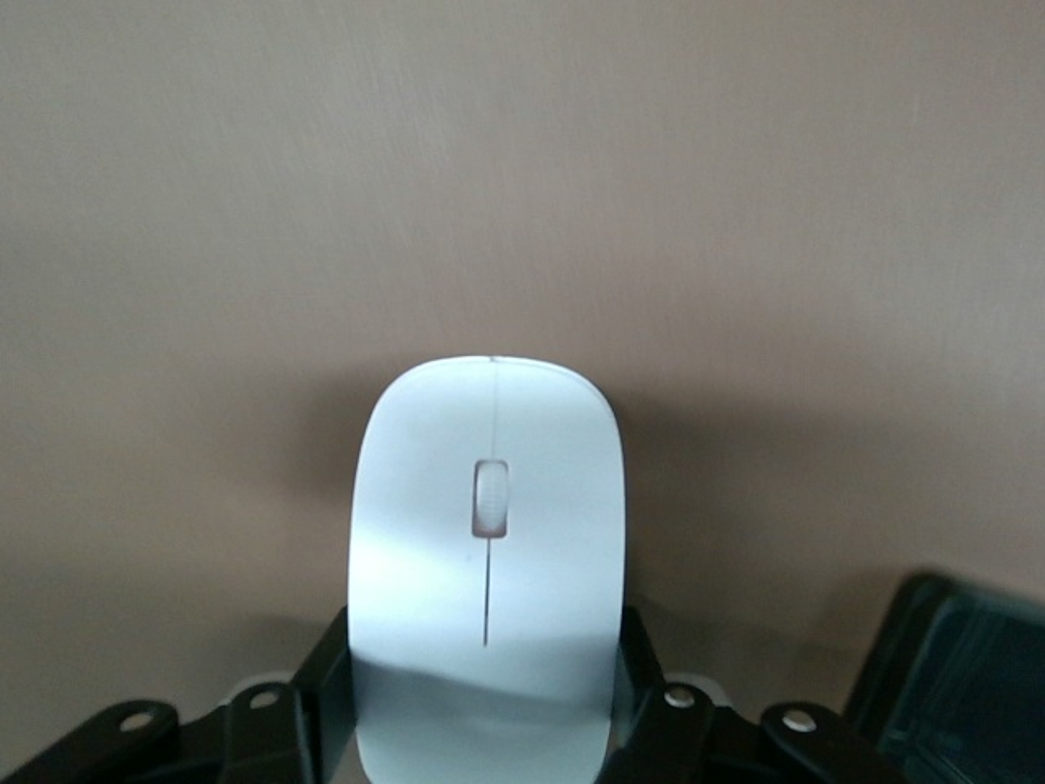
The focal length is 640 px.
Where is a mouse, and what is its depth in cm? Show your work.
Pixel: (487, 538)
Opposite edges: (348, 570), (622, 570)
Apparent size = 622 − 348 = 274 px
Actual size ≈ 5.5 cm
Distance from the camera = focal length × actual size ÷ apparent size = 640 × 5.5 ÷ 274 = 12.8 cm
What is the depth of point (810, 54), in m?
0.142
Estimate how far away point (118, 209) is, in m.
0.142
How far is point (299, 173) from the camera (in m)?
0.142
